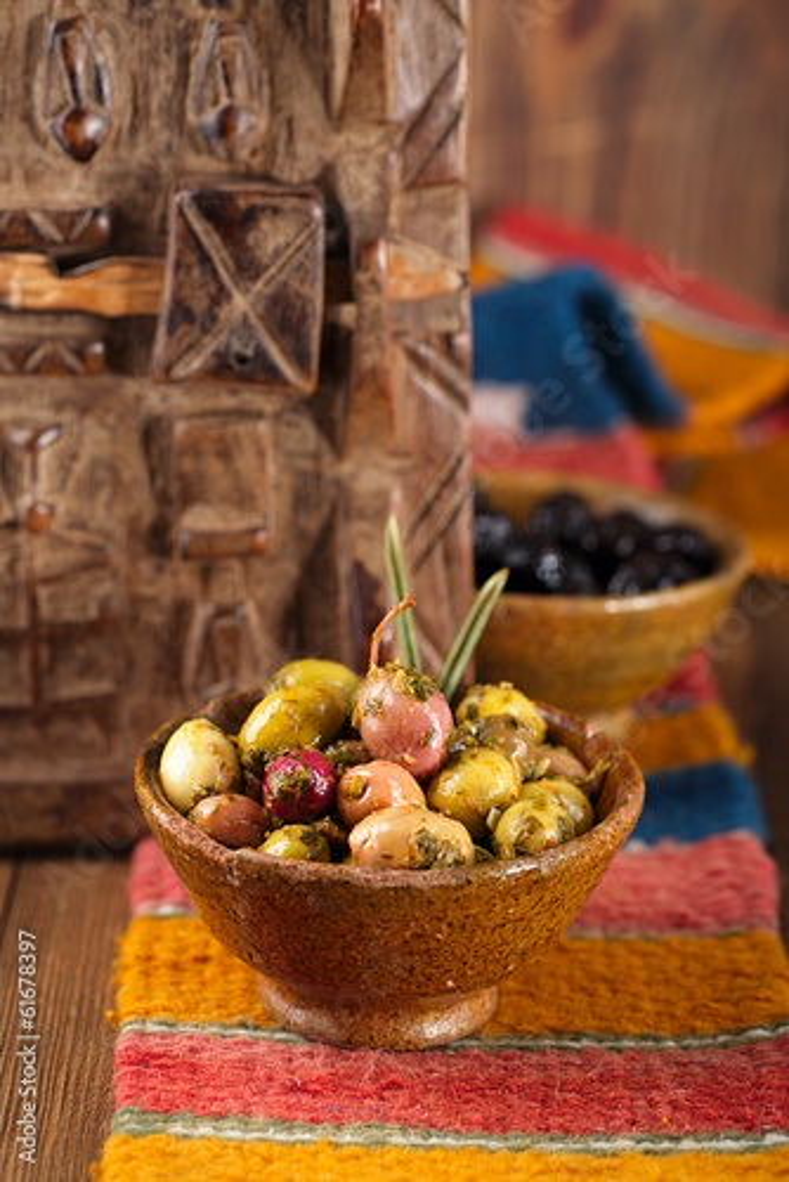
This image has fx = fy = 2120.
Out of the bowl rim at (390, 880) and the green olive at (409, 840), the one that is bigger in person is the bowl rim.
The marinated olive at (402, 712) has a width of 2.4cm.
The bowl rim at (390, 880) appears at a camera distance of 50.4cm.
